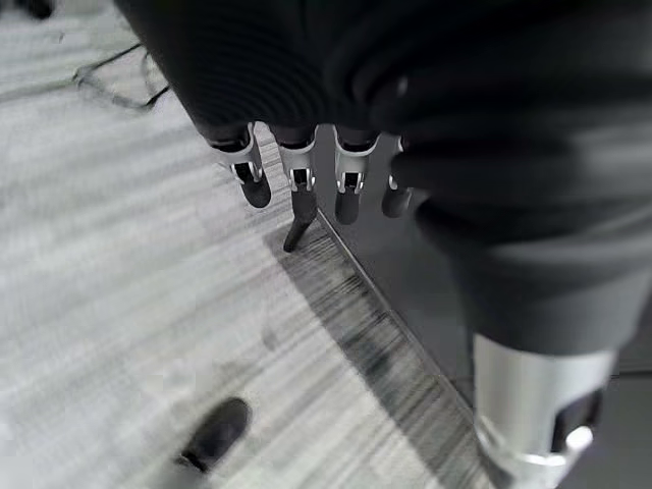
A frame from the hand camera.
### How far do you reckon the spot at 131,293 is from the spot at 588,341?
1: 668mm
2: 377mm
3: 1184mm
1

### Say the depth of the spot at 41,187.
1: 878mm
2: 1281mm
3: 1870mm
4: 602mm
4

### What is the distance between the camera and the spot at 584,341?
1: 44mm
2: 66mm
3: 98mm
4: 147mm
2

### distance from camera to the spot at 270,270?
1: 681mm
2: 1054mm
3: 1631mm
1

